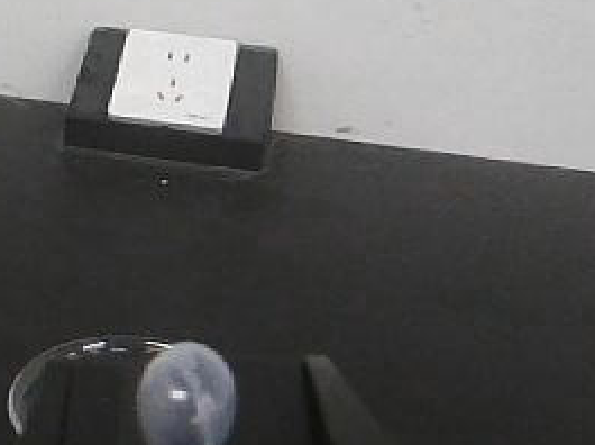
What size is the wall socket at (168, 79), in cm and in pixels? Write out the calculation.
Physical size ≈ 8.4 cm
Endpoints: (117, 73), (230, 87)
Size in the image = √((230 - 117)² + (87 - 73)²) = 114 px
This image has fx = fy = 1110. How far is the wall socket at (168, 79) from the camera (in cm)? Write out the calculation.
Depth = focal length × physical size / size in the image = 1110 × 8.4 / 114 = 81.8 cm
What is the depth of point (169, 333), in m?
0.572
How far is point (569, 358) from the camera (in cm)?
57.7
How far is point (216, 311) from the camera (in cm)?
59.4
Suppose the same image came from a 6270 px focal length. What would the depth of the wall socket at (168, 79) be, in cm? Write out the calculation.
Depth = focal length × physical size / size in the image = 6270 × 8.4 / 114 = 462.0 cm
